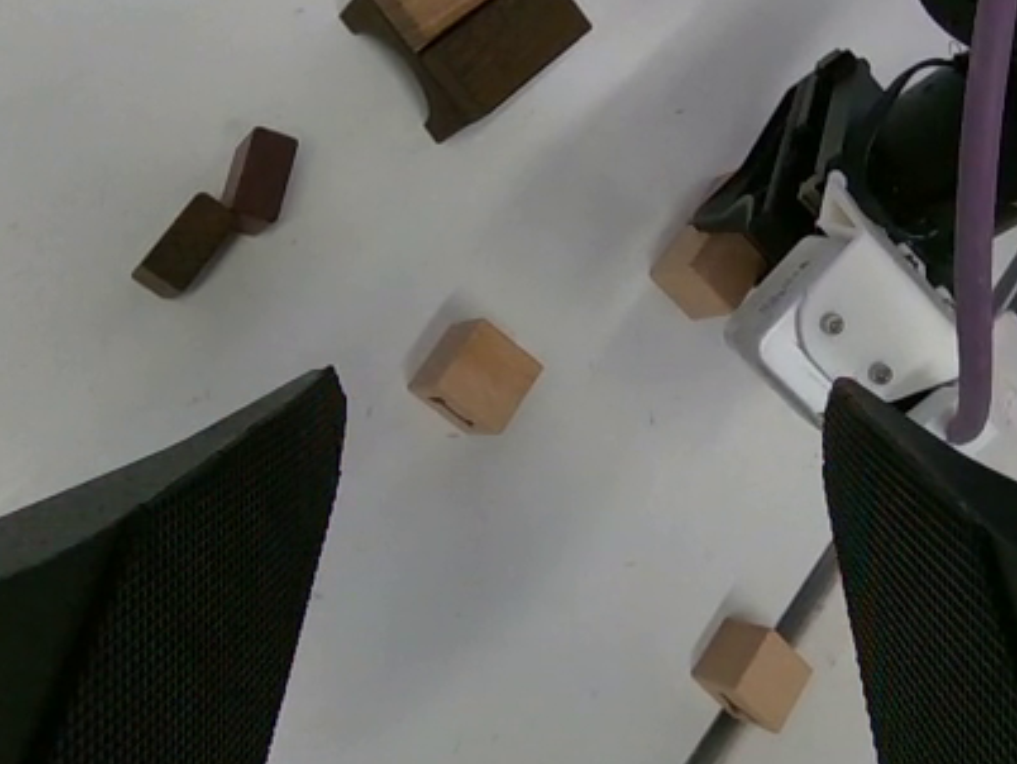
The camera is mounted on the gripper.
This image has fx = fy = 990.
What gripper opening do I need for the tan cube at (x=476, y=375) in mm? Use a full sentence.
The width across the tan cube at (x=476, y=375) works out to 37 millimeters.
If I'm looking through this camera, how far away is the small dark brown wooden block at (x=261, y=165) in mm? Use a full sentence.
The distance between the lens and the small dark brown wooden block at (x=261, y=165) is 313 millimeters.
